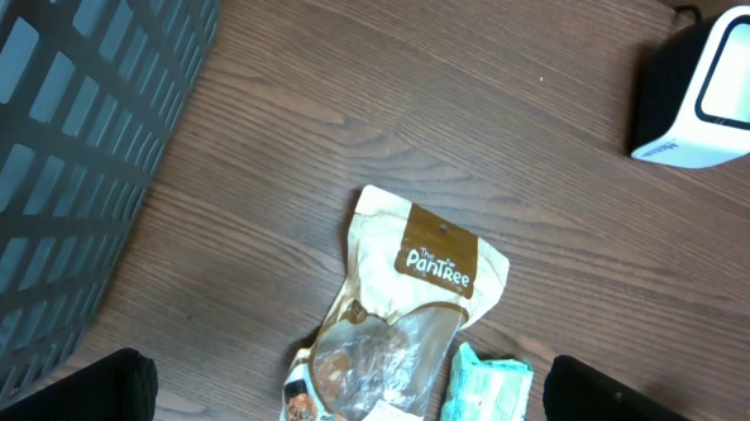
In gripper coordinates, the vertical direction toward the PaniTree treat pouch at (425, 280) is down.
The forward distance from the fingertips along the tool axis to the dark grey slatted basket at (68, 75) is 10.4 cm.
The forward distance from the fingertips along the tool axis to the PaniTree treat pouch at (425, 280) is 20.9 cm.
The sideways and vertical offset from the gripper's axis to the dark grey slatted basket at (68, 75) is 11.2 cm left and 5.6 cm up.
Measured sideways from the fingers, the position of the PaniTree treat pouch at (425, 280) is 6.3 cm right.
